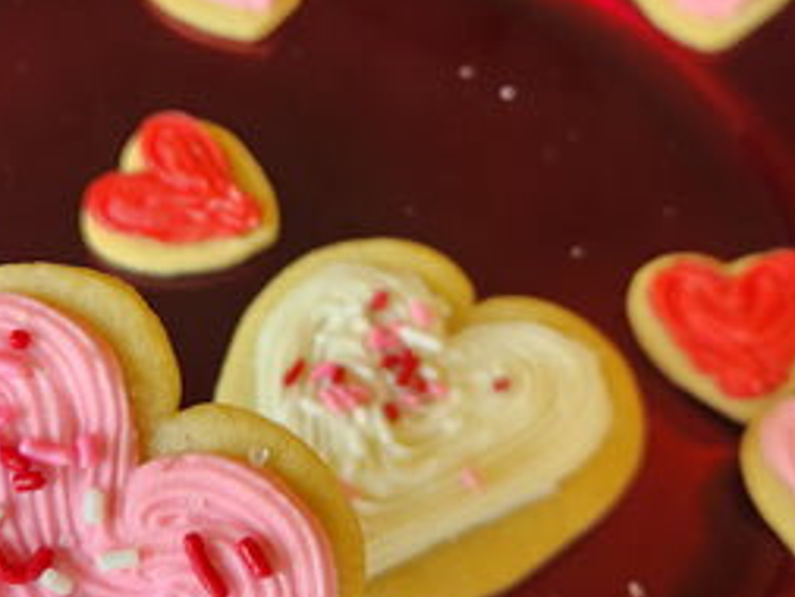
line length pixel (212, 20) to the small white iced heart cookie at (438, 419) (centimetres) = 7
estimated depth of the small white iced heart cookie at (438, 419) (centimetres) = 25
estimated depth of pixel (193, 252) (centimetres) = 26
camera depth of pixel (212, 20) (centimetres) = 29
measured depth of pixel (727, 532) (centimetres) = 25
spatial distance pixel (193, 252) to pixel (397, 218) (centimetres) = 3
